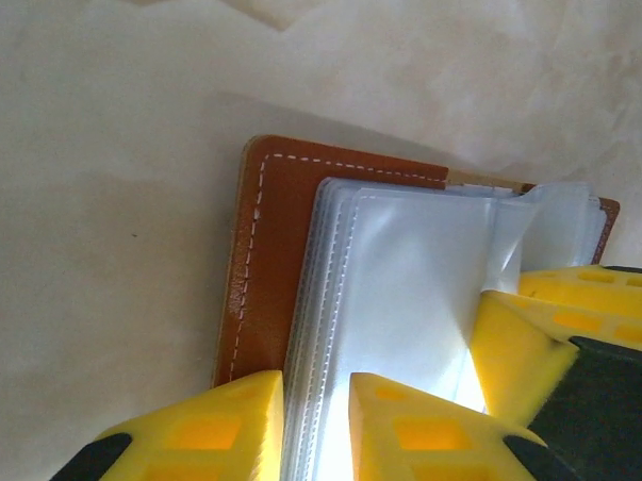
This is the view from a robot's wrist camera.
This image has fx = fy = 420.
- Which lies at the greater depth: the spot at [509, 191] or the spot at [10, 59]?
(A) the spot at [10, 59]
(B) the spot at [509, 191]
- B
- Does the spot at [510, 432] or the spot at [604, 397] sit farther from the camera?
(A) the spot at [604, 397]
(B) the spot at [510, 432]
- A
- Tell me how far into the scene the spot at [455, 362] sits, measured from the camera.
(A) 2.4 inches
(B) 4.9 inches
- B
